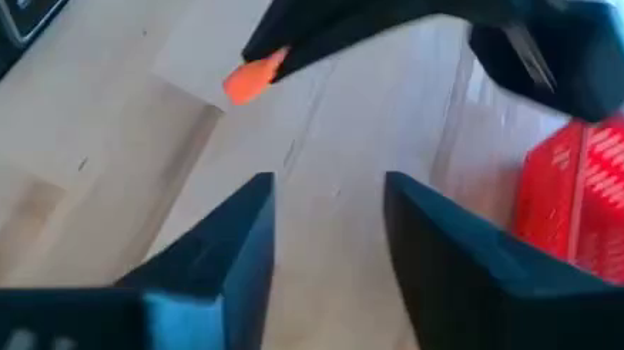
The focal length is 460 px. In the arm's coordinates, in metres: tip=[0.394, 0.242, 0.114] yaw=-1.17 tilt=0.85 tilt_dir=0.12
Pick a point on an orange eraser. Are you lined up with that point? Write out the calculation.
Orange eraser: pixel (250, 77)
Going straight down, the gripper lands at: (239, 256)
Error right in the picture: about -0.014 m, after correcting for the viewing angle (in raw pixels, the point is right of the landing spot)
Error up in the picture: about 0.049 m
Picture right, in the arm's axes = (cos(yaw), sin(yaw)) = (cos(-1.17), sin(-1.17)) = (0.390, -0.921)
Picture up, in the arm's axes = (-sin(yaw), cos(yaw)) = (0.921, 0.390)
Move = error right * picture right + error up * picture up = -0.014 * (0.390, -0.921) + 0.049 * (0.921, 0.390) = (0.040, 0.032) m
Goal = tip + move = (0.394, 0.242) + (0.040, 0.032) = (0.434, 0.274) m
Distance to move = sqrt(0.040^2 + 0.032^2) = 0.051 m
Lined up (within 0.02 m)? 0.051 >= 0.02, so no
